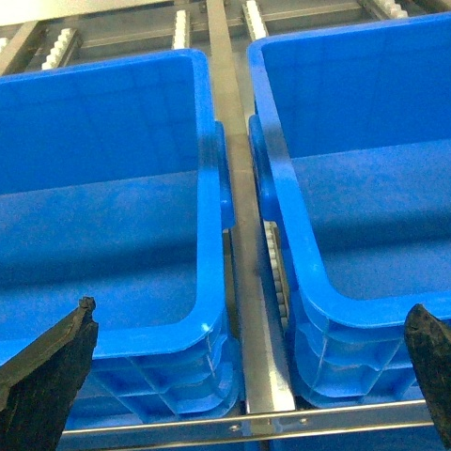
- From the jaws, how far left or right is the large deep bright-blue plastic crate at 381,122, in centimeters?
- right by 18.8cm
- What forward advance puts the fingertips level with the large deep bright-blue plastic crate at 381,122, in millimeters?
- about 397mm
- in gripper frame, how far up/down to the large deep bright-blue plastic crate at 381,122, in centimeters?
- down by 4.1cm
